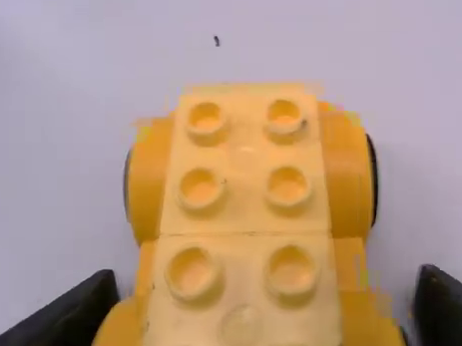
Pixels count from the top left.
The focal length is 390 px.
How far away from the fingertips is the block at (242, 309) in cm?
4cm
